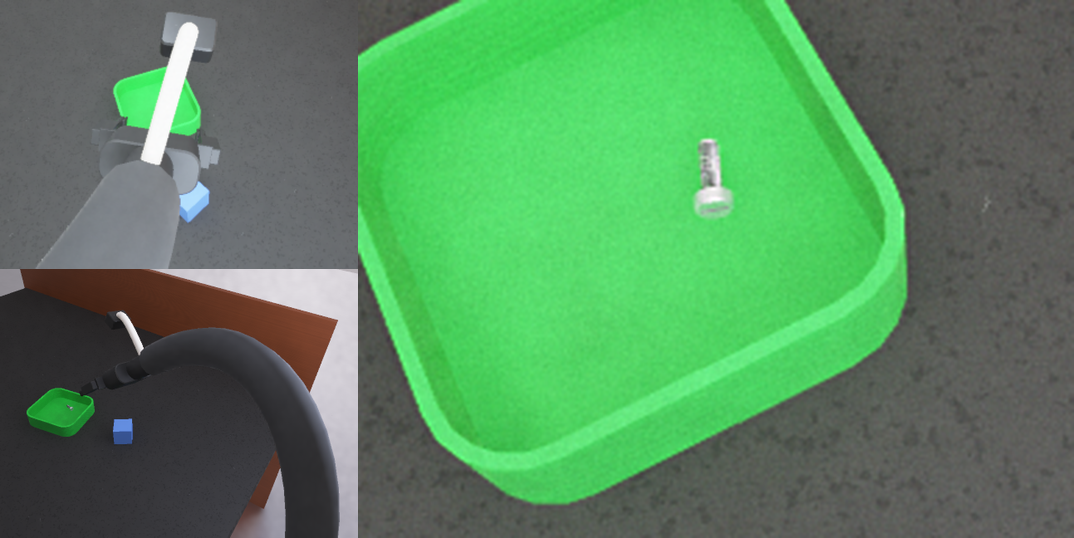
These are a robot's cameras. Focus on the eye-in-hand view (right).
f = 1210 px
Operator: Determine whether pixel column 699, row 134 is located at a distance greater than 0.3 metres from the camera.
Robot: Yes
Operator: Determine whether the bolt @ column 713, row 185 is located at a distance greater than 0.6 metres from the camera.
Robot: No
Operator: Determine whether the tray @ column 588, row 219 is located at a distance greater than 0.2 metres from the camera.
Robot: Yes
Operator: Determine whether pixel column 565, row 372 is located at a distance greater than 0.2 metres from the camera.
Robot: Yes
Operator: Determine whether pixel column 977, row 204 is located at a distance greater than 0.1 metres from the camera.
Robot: Yes
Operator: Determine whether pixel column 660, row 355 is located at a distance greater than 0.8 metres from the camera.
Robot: No
